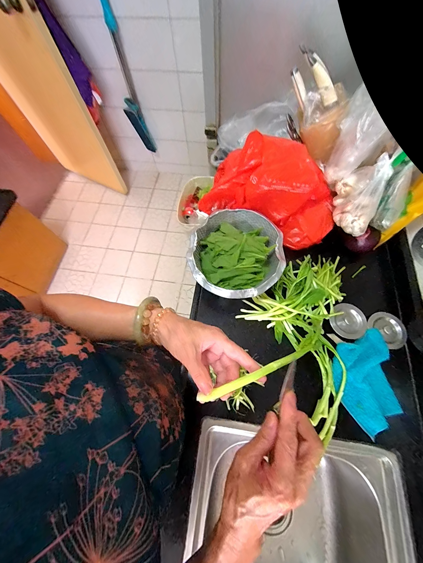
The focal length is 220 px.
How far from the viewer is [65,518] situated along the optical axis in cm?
14.8

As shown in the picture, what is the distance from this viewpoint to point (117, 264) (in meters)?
1.598

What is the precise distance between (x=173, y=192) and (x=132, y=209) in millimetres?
359

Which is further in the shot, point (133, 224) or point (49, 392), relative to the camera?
point (133, 224)

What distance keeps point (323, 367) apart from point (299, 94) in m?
0.642

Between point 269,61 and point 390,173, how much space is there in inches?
21.62

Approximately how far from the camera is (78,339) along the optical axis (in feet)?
0.736

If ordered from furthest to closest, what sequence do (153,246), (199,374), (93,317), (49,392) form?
(153,246) > (93,317) > (199,374) > (49,392)

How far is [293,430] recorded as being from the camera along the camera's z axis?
22.5 centimetres

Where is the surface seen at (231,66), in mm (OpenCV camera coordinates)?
(61, -667, 670)

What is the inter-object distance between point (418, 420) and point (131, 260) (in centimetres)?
158.4

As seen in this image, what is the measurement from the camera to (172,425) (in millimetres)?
310

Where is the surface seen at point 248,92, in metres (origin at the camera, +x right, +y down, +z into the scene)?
(0.126, -0.644, 0.733)

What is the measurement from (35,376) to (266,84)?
96.7 centimetres

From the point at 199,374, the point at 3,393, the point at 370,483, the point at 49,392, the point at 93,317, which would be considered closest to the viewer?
the point at 3,393

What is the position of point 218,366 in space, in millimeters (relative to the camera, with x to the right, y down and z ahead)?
(11, 126, 319)

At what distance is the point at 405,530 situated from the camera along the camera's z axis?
0.409 metres

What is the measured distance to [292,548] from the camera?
0.560 m

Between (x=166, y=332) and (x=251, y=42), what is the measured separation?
856 mm

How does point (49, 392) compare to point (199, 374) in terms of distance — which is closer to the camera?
point (49, 392)

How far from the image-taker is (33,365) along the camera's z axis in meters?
0.178

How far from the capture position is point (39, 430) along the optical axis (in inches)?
6.55
